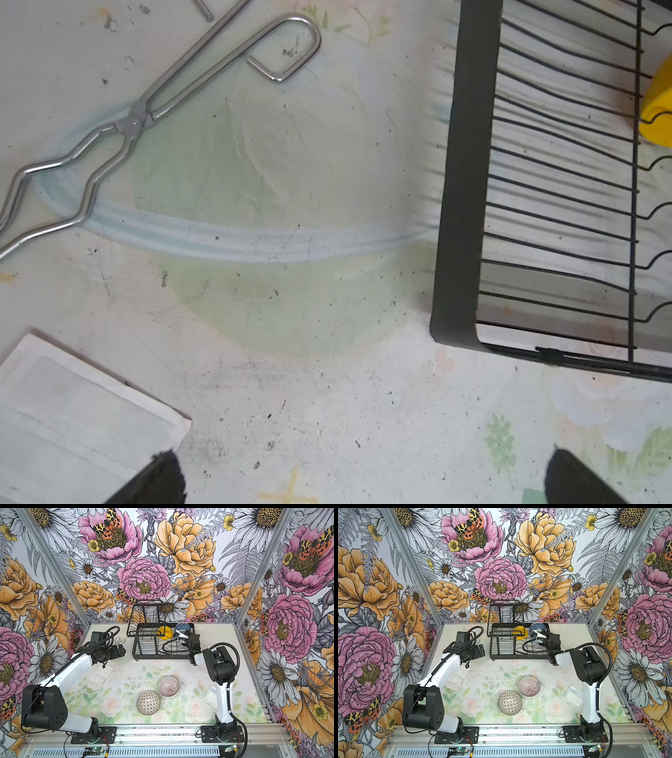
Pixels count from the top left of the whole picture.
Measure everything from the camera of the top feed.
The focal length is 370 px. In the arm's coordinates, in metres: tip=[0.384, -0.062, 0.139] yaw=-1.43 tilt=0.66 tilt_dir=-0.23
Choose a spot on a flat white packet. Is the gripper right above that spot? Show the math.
Flat white packet: at (22, 462)
Going straight down, the gripper lands at: (303, 390)
Error right in the picture ≈ -0.131 m
Error up in the picture ≈ -0.024 m
Picture right, in the arm's axes = (cos(yaw), sin(yaw)) = (cos(-1.43), sin(-1.43)) = (0.140, -0.990)
Picture up, in the arm's axes = (-sin(yaw), cos(yaw)) = (0.990, 0.140)
Move = error right × picture right + error up × picture up = -0.131 × (0.140, -0.990) + (-0.024) × (0.990, 0.140) = (-0.042, 0.126) m
Target = tip + move = (0.384, -0.062) + (-0.042, 0.126) = (0.342, 0.064) m
Length of the move = √((-0.042)² + 0.126²) = 0.133 m
Lined up (within 0.02 m)? 0.133 ≥ 0.02, so no
